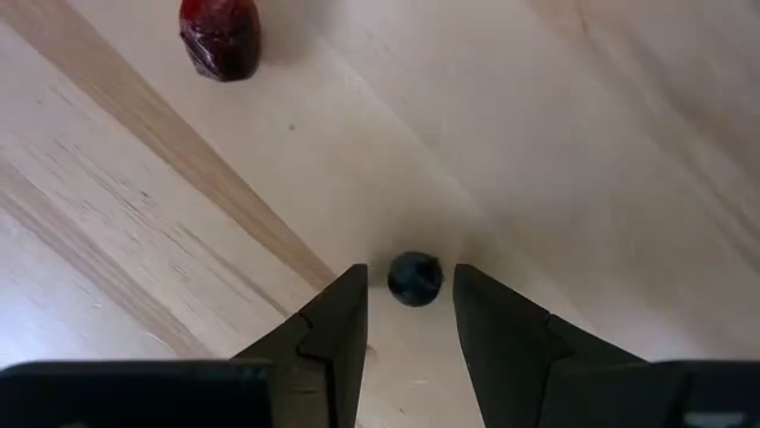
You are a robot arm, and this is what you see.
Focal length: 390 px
Which way must you shift to be aligned with the dark red fruit at pixel (220, 25): left or right?
left
Which ways, and how much each, should the gripper shift so its fingertips land on the dark berry at pixel (416, 275) (cm)?
left: 0.1 cm / up: 0.4 cm / back: 0.2 cm
Up or down from the gripper's aim in the wrist cam: how far to the dark red fruit at pixel (220, 25) (cm)?
up: 6.7 cm
